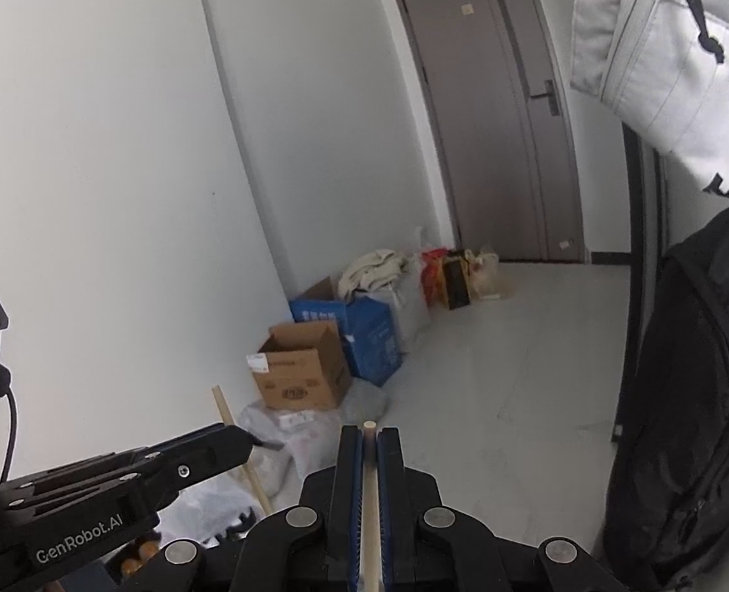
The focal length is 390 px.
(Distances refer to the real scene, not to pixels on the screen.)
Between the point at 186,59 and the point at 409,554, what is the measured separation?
1386 millimetres

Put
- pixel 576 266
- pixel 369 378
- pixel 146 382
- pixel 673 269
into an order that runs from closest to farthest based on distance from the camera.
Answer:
pixel 673 269 < pixel 146 382 < pixel 369 378 < pixel 576 266

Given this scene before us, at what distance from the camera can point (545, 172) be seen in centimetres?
204.3

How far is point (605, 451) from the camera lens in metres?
0.863

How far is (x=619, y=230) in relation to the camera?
1901 mm

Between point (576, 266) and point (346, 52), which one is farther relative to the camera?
point (576, 266)

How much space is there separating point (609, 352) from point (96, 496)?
1.553m

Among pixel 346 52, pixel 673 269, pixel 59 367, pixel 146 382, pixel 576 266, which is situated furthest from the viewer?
pixel 576 266

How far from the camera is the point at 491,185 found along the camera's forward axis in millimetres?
2274

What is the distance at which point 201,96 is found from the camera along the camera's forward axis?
1.080m

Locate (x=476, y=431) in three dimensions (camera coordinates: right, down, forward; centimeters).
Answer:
(33.8, 40.4, 110.1)

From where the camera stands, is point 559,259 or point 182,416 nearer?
point 182,416

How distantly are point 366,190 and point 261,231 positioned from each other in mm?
713

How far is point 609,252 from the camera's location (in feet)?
6.535

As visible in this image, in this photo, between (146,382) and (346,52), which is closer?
(146,382)

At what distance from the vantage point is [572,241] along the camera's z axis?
2122mm

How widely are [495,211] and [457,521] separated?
247.2 centimetres

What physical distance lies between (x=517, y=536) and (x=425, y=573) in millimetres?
894

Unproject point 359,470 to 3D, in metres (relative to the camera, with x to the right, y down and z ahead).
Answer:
(-0.002, 0.046, 0.096)

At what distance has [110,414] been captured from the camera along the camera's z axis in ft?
2.841

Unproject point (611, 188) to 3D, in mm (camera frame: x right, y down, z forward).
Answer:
(1372, -639, 1834)

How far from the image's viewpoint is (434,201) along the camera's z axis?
245.4cm

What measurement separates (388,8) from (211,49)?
1.470 metres
